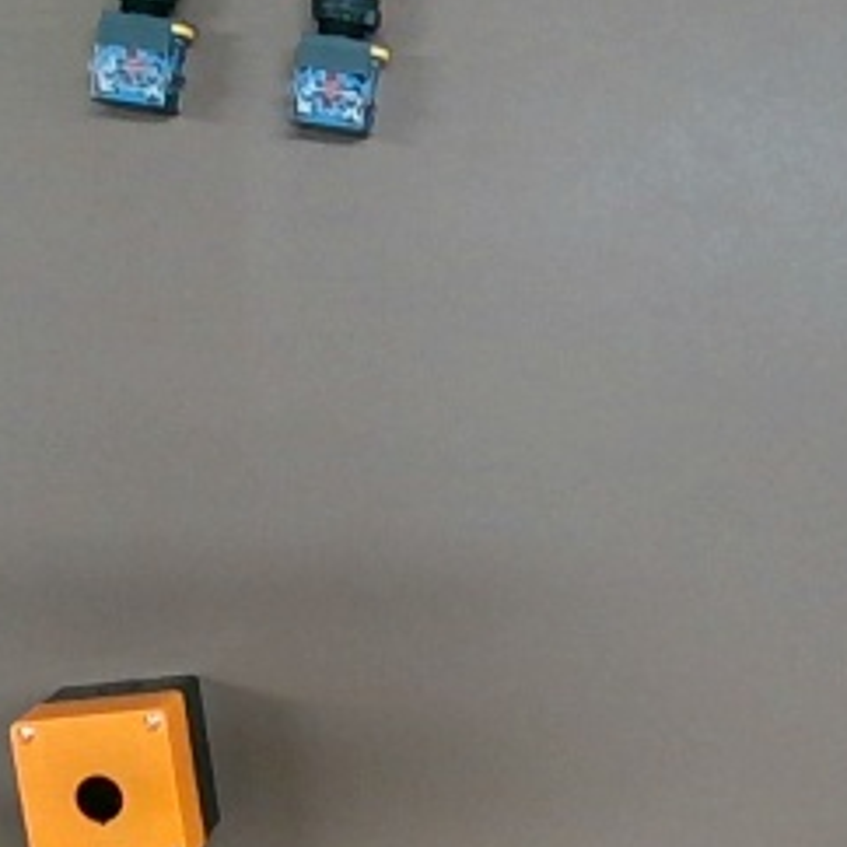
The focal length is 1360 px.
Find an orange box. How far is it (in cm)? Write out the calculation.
Position in the image: (117, 771)
Endpoints: (22, 796), (209, 769)
Apparent span = √((209 - 22)² + (796 - 769)²) = 189 px
Physical span ≈ 8.4 cm
Distance = focal length × physical span / apparent span = 1360 × 8.4 / 189 = 60.4 cm
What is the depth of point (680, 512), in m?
0.65
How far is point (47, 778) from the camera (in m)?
0.61
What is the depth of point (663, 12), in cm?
61.5
